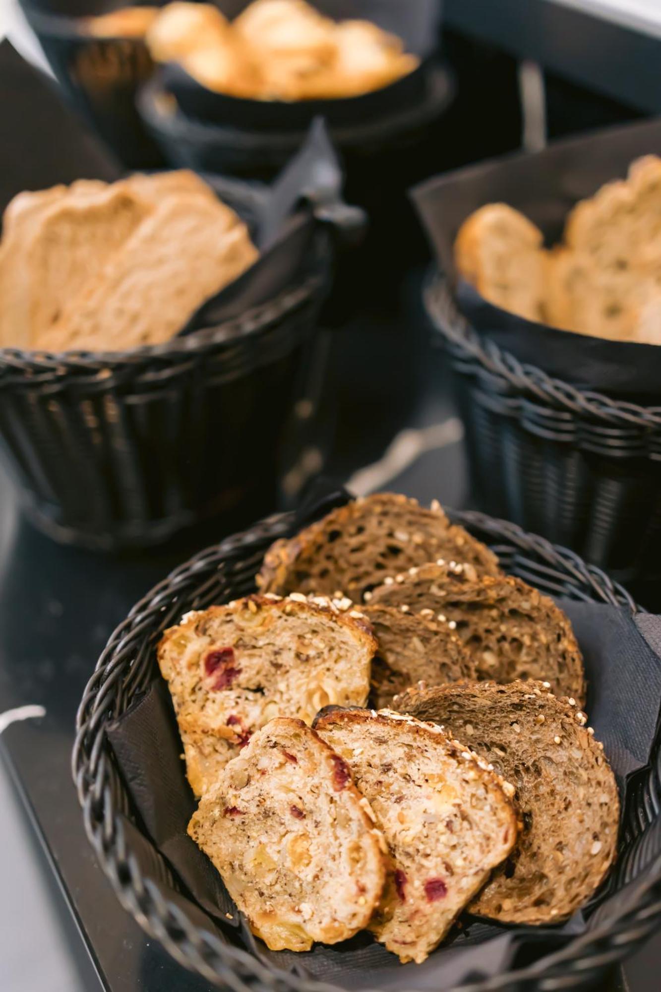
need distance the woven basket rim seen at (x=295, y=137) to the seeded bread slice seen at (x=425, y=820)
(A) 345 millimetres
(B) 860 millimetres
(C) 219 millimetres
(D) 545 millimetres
(D) 545 millimetres

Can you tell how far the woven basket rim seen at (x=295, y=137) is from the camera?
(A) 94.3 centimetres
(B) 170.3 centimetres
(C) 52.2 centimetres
(A) 94.3 centimetres

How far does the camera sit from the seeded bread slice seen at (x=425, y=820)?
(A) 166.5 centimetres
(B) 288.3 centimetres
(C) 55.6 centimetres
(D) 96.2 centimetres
(C) 55.6 centimetres

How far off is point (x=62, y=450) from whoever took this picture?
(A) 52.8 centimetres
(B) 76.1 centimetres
(B) 76.1 centimetres

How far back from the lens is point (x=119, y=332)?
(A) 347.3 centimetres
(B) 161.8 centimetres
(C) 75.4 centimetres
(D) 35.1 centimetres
(C) 75.4 centimetres

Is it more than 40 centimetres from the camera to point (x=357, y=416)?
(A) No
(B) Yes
(B) Yes

